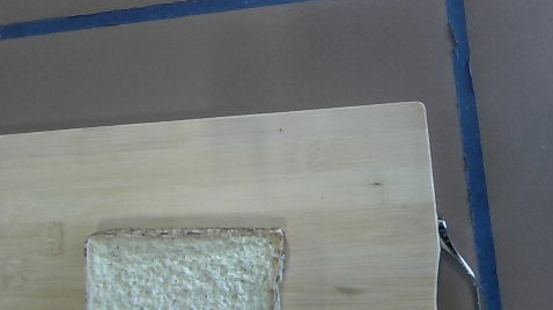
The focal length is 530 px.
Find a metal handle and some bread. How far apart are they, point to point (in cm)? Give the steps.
Metal handle: pixel (447, 245), depth ≈ 29.4 cm
Bread: pixel (184, 301), depth ≈ 29.1 cm
Difference in the image plane ≈ 14.6 cm
Depth difference = 29.4 - 29.1 = 0.3 cm
Total distance = sqrt(difference in the image plane^2 + depth difference^2) = sqrt(14.6^2 + 0.3^2) = 14.6 cm
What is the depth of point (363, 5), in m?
0.32
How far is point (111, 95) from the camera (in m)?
0.34
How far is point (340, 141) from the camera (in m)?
0.30
